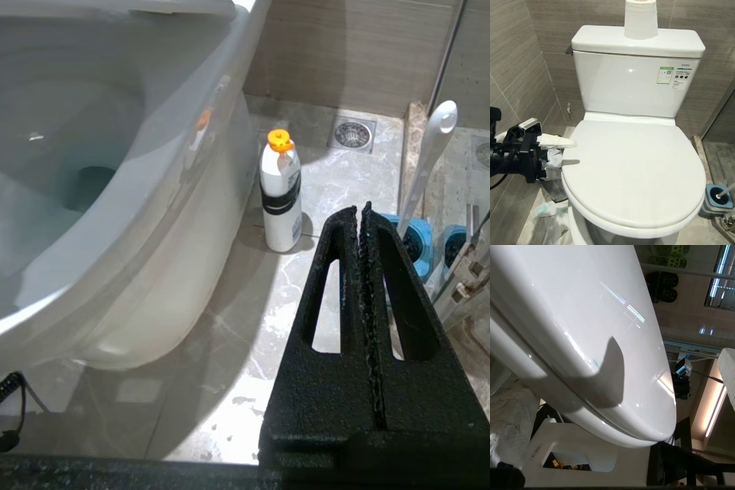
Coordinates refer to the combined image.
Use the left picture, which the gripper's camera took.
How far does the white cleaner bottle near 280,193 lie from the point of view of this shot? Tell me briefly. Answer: Depth: 63.5 cm.
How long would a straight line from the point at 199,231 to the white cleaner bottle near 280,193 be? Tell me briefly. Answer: Roughly 12.6 cm.
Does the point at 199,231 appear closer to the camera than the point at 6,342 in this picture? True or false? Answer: False.
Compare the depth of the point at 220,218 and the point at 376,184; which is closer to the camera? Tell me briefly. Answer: The point at 220,218 is closer to the camera.
